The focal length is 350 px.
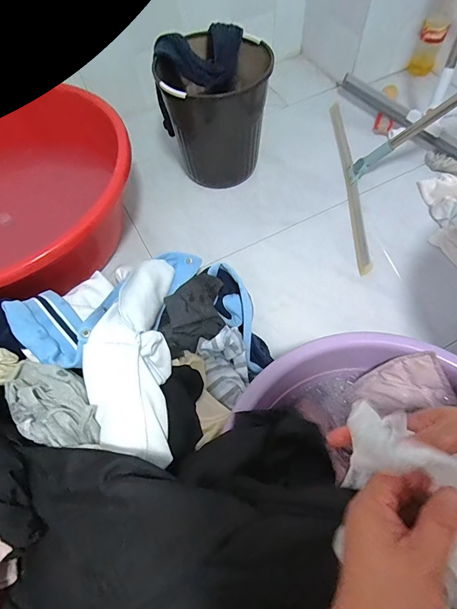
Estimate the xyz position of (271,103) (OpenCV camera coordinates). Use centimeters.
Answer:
(13.4, -63.4, 111.5)

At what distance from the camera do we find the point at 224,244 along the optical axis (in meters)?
0.82

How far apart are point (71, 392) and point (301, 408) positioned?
31.9 cm

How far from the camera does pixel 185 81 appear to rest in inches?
32.68

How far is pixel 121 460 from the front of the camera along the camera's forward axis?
368mm

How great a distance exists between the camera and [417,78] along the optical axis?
113.1 centimetres

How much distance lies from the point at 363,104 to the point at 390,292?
60.0 centimetres

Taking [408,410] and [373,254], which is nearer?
[408,410]

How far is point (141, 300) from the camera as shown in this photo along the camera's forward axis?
567 mm

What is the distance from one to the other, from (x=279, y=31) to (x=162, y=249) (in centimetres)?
79.4

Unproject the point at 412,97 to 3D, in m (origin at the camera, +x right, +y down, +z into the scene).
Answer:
(0.566, -0.639, 1.088)

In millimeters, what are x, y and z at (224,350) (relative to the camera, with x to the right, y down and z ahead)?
(-7, 75, 581)

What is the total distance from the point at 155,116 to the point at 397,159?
67.9cm

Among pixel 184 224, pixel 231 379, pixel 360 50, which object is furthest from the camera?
pixel 360 50

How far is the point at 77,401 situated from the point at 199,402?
0.17 m

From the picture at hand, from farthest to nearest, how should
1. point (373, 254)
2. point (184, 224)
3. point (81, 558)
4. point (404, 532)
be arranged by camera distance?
point (184, 224), point (373, 254), point (81, 558), point (404, 532)

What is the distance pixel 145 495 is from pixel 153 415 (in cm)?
13.0

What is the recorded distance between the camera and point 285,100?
3.625 feet

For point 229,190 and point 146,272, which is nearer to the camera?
point 146,272

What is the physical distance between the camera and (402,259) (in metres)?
0.78

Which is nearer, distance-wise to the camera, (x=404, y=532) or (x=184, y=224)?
(x=404, y=532)

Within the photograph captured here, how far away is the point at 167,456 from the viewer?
0.46 m

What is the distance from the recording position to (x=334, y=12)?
0.99 metres
